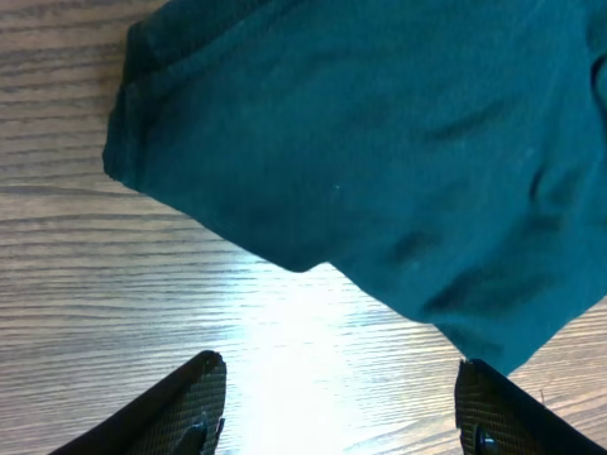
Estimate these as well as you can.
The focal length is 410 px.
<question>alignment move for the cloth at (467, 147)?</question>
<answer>5.4 centimeters to the right, then 2.5 centimeters up</answer>
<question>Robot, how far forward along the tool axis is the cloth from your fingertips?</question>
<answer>Roughly 10.5 centimeters</answer>
